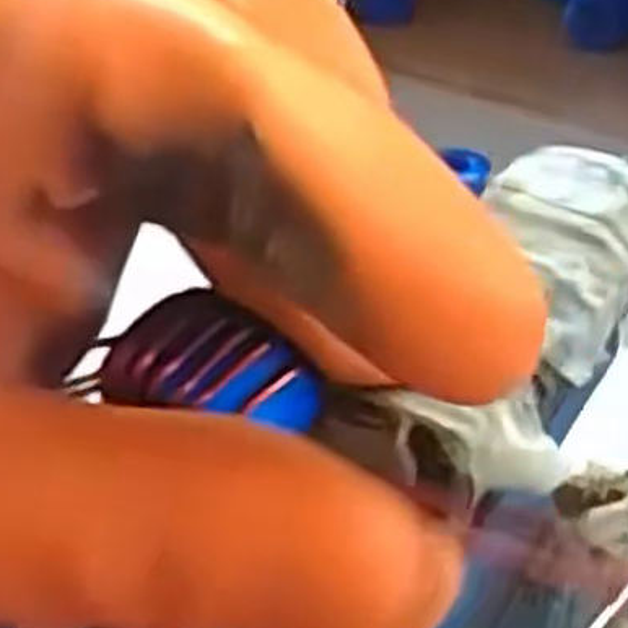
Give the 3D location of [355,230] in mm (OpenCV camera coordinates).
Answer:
(4, -8, 117)

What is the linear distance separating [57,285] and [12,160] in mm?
33

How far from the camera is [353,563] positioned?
13.1 centimetres

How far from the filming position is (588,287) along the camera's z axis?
8.32 inches

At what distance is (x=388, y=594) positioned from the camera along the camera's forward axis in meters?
0.132

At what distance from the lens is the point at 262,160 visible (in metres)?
0.116

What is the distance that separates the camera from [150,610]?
13.7 centimetres

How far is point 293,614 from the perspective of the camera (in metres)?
0.135

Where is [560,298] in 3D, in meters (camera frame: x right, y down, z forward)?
(0.046, -0.003, 0.210)

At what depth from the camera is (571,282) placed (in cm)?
21.1

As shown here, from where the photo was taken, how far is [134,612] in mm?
137

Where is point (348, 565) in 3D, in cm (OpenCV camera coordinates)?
(0.4, 3.0, 13.0)

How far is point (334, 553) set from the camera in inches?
5.13
